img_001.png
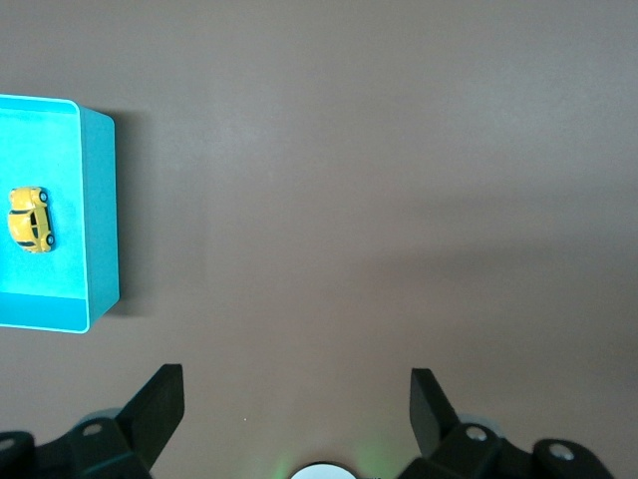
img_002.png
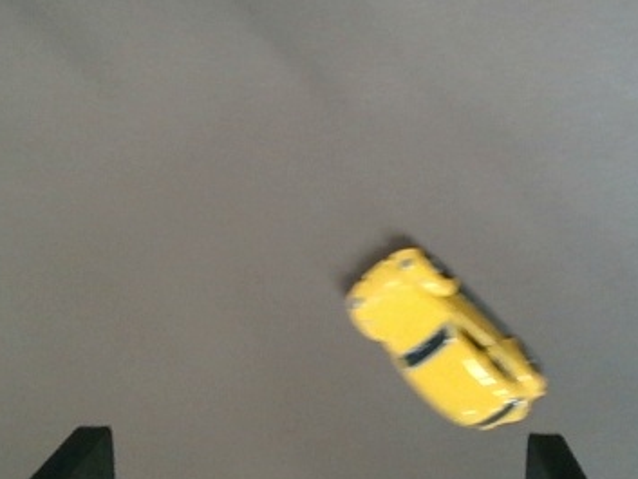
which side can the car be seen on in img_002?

Right.

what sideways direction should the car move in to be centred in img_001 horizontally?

Right.

